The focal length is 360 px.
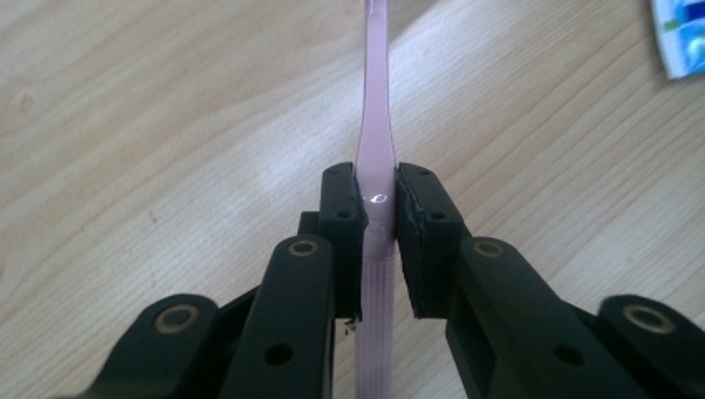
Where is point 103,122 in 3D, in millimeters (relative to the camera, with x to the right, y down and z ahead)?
(-132, -41, 190)

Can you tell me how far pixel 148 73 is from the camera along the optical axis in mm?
193

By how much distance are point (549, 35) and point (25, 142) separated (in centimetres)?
29.0

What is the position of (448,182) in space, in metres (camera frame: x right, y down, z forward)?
(0.051, -0.010, 0.195)

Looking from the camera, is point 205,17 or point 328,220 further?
point 205,17

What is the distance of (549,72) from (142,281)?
24.8 centimetres

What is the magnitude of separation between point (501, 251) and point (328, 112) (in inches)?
5.51

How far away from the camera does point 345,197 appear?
0.09 m

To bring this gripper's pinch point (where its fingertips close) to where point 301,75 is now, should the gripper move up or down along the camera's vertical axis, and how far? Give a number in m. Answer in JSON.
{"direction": "up", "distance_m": 0.069}

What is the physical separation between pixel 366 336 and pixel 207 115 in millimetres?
147

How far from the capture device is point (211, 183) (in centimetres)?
19.0

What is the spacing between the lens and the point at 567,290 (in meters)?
0.19

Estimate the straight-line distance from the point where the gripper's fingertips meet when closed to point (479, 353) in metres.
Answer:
0.05

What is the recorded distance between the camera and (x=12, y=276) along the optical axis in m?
0.18

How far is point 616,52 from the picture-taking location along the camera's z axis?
204 mm

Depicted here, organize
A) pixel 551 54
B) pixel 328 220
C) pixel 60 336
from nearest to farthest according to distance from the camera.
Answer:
pixel 328 220 < pixel 60 336 < pixel 551 54

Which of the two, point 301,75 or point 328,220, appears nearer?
point 328,220

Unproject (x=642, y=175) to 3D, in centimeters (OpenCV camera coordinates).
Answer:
(16.1, -1.4, 19.9)

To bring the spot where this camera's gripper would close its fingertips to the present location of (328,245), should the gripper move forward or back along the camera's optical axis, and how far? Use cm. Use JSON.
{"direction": "back", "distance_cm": 3.6}

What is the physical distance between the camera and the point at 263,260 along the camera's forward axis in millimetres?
188

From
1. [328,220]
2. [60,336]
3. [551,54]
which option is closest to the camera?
[328,220]

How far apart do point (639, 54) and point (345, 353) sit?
234 mm

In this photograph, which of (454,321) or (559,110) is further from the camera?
(559,110)

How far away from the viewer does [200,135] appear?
19.1 centimetres

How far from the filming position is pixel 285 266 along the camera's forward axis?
0.07 metres

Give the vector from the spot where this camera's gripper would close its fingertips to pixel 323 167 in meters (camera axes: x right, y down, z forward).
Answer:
(-0.025, -0.019, 0.081)

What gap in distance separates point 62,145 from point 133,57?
6.0cm
